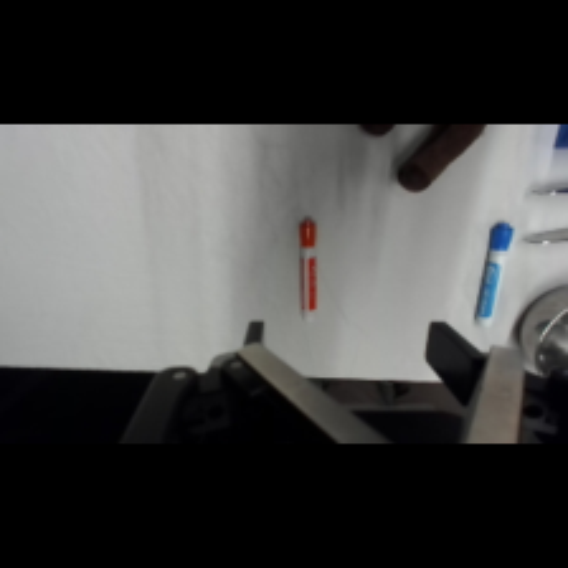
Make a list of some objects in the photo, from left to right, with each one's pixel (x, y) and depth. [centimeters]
red marker: [308, 232]; 34.1 cm
dark brown cylinder: [432, 158]; 27.5 cm
blue object: [500, 239]; 33.8 cm
blue marker: [503, 237]; 33.6 cm
silver metal utensil: [554, 237]; 34.5 cm

